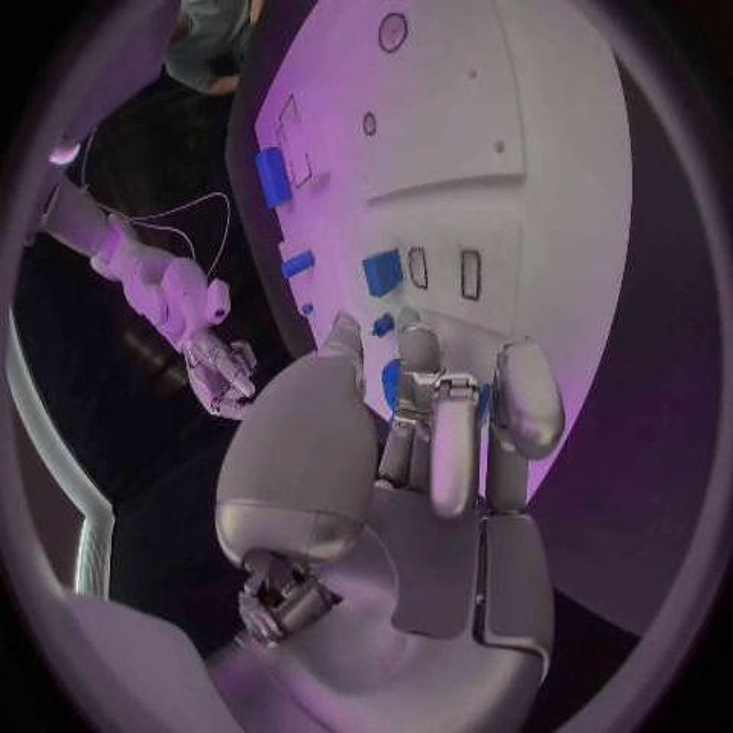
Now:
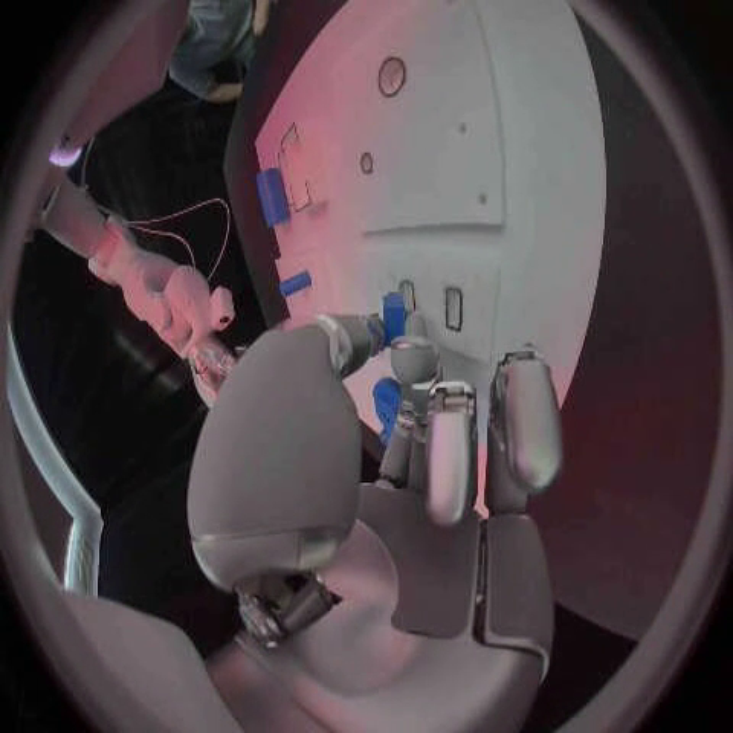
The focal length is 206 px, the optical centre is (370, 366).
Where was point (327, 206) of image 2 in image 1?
[329, 178]
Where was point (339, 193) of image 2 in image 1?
[341, 161]
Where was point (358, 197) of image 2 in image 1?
[361, 162]
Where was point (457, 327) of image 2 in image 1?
[474, 296]
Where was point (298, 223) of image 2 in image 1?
[299, 200]
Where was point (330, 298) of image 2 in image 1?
[335, 276]
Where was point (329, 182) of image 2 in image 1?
[330, 152]
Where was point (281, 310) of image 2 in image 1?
[285, 293]
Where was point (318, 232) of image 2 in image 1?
[320, 208]
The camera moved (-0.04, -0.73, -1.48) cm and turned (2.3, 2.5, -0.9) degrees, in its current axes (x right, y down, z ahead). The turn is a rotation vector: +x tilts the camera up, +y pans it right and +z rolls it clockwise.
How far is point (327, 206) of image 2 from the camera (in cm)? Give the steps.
Same point in image 1: (329, 178)
Lens distortion: too large to triangulate
Estimated depth ≈ 17.4 cm
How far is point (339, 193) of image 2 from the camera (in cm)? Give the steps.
Same point in image 1: (341, 161)
Lens distortion: too large to triangulate
Estimated depth ≈ 15.4 cm
